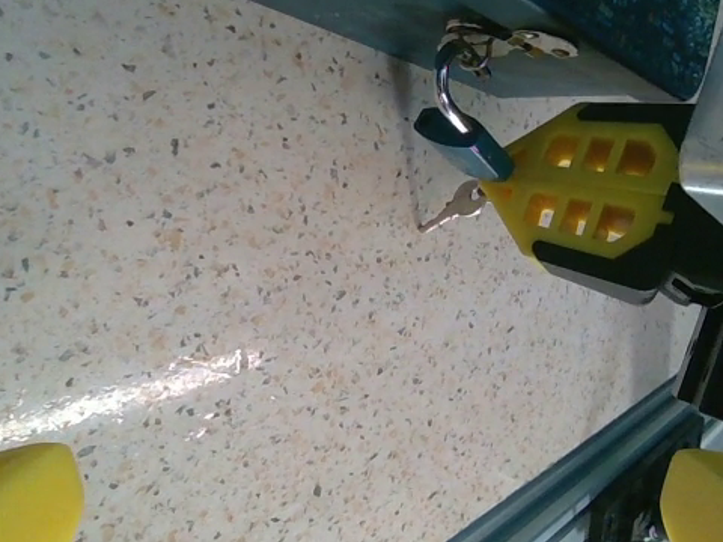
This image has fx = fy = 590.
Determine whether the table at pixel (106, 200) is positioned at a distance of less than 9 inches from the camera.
Yes
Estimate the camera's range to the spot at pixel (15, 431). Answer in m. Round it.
0.14
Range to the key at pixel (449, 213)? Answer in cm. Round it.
22
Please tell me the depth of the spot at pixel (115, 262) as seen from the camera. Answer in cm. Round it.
15
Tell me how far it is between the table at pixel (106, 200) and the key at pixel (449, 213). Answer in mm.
126
